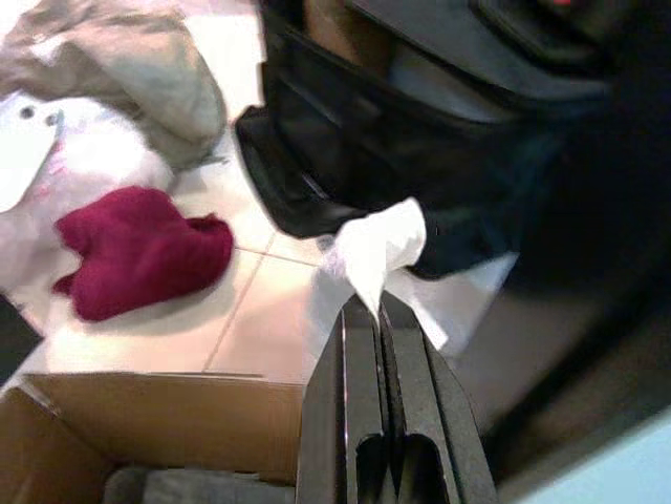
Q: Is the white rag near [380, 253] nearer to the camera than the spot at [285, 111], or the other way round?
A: The white rag near [380, 253].
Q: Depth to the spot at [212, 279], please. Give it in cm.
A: About 95.7 cm.
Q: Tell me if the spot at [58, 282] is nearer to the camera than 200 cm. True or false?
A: True.
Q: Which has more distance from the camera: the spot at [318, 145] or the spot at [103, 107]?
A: The spot at [103, 107].
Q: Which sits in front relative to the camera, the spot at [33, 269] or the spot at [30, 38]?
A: The spot at [33, 269].
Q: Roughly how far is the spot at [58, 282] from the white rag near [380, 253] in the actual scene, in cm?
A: About 101.0 cm.
